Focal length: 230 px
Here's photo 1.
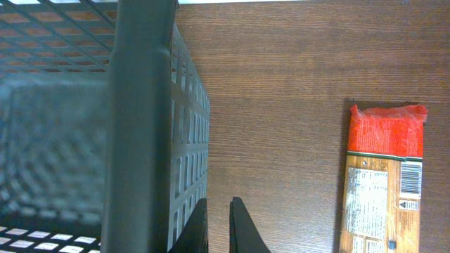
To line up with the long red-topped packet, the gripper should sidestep right.
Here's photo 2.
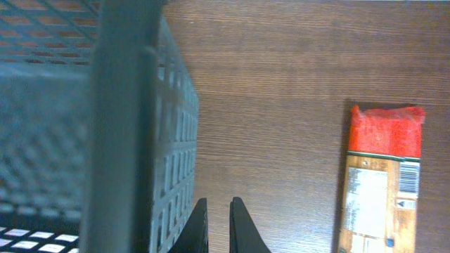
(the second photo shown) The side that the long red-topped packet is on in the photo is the right.
